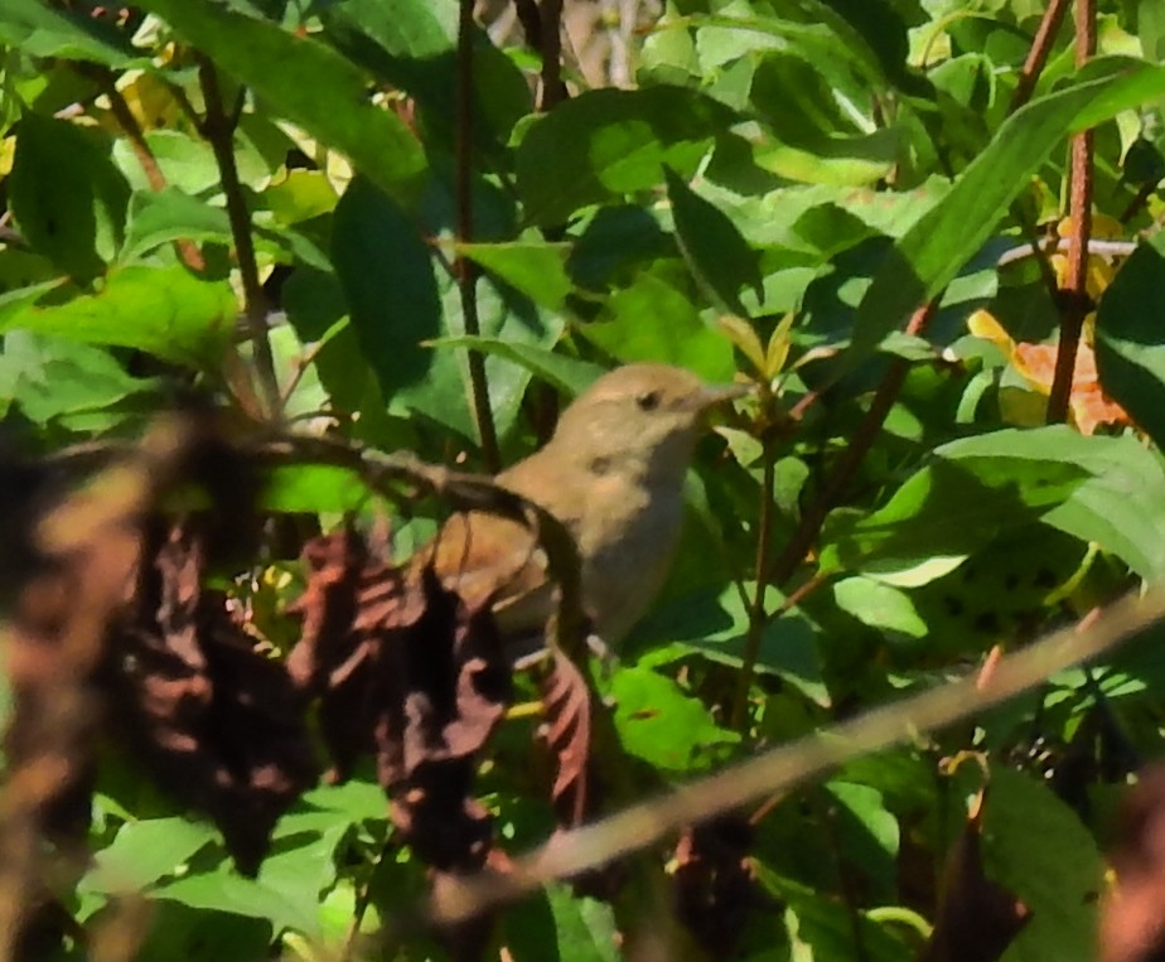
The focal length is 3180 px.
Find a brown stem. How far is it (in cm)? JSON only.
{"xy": [238, 230], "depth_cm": 55.8}
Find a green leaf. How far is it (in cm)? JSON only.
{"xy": [957, 504], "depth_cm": 51.6}
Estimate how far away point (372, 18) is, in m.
0.571
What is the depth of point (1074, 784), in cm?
53.2
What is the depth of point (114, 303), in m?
0.514
